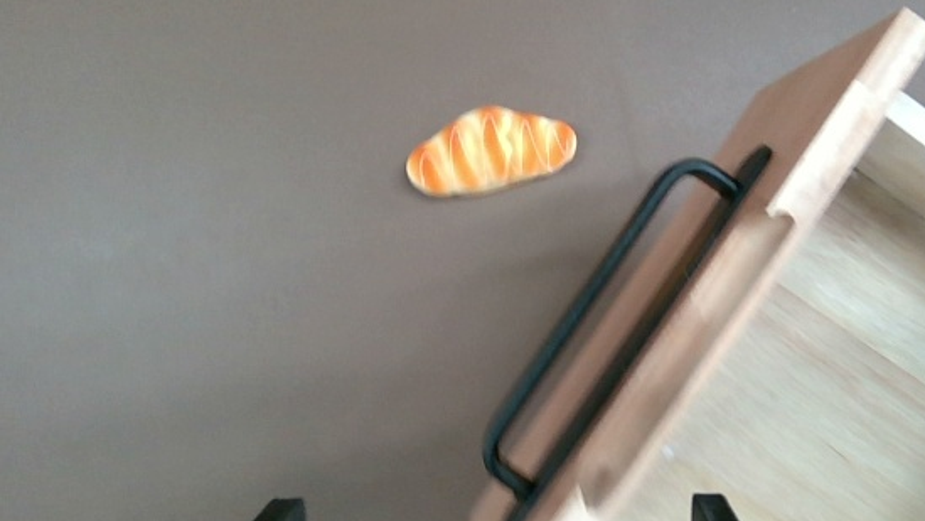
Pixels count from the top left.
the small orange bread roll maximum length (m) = 0.134
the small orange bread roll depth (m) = 0.517
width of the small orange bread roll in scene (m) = 0.065
